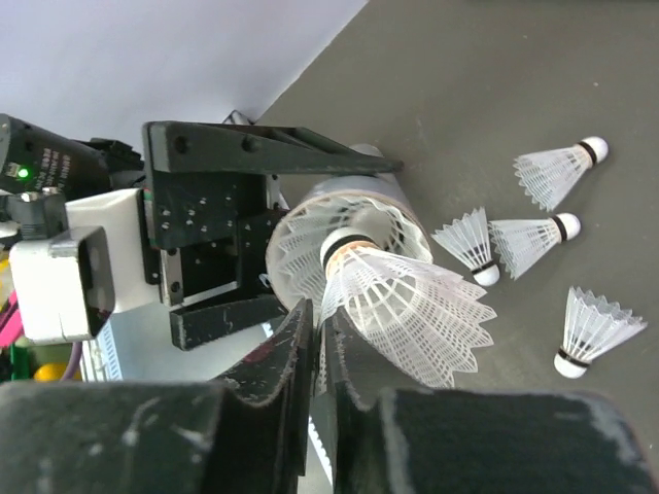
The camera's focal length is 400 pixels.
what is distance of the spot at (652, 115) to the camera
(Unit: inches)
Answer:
15.2
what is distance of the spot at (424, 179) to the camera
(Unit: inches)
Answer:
19.9
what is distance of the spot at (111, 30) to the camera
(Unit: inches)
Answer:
21.3
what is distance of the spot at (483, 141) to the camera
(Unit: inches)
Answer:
18.6
